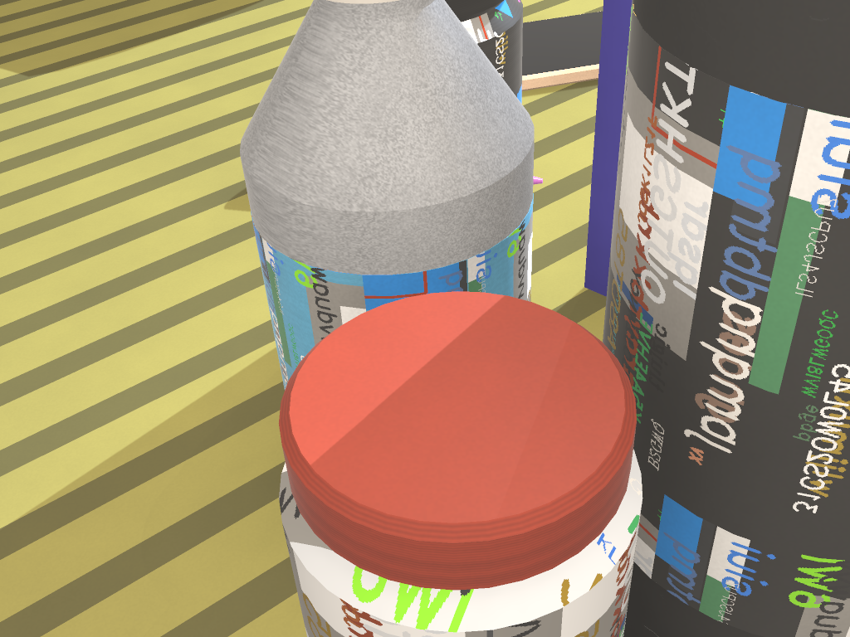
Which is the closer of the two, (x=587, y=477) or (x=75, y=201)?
(x=587, y=477)

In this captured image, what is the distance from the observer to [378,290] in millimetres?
208

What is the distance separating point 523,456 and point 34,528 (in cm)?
19.0

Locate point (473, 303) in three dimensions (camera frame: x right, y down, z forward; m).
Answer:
(0.009, -0.003, 0.176)

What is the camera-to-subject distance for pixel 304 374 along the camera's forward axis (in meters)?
0.16

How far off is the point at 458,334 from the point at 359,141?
0.165 ft

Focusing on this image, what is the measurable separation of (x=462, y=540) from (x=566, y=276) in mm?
237

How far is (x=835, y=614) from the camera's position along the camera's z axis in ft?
0.61

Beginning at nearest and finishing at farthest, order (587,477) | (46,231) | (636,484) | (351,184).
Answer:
1. (587,477)
2. (636,484)
3. (351,184)
4. (46,231)

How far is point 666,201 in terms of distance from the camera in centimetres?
15.9

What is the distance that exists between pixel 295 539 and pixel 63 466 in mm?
166

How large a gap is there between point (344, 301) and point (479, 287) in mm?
30

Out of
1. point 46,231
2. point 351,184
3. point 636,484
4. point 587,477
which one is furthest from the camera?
point 46,231

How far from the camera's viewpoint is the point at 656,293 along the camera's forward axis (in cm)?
17.0

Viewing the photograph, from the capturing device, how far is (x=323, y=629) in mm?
164

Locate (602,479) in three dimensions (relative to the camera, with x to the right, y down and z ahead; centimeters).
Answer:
(2.6, 2.4, 14.3)

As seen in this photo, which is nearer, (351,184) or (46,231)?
(351,184)

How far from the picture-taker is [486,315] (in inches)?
6.81

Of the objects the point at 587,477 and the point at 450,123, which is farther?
the point at 450,123

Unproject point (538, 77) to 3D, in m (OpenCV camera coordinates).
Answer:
(0.057, -0.122, 0.484)

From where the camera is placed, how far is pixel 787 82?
130 millimetres

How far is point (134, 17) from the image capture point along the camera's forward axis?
596 mm

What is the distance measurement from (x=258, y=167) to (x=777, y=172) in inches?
4.41
